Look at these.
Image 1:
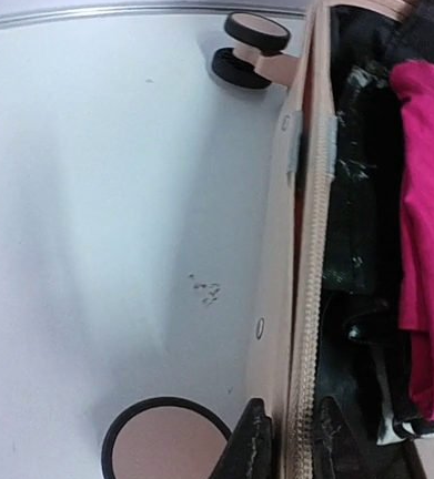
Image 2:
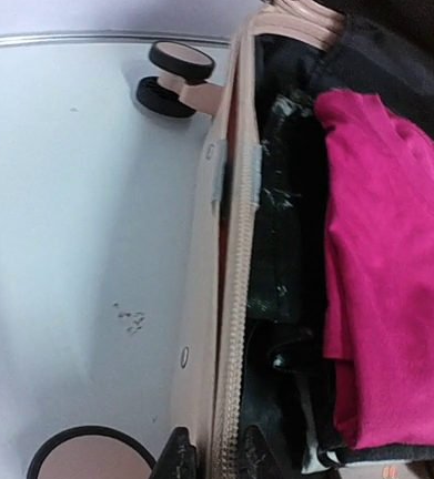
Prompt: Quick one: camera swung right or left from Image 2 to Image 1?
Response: left

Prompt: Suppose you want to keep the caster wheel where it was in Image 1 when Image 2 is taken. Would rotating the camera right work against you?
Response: yes

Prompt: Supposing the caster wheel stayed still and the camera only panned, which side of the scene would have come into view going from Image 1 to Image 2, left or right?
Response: right

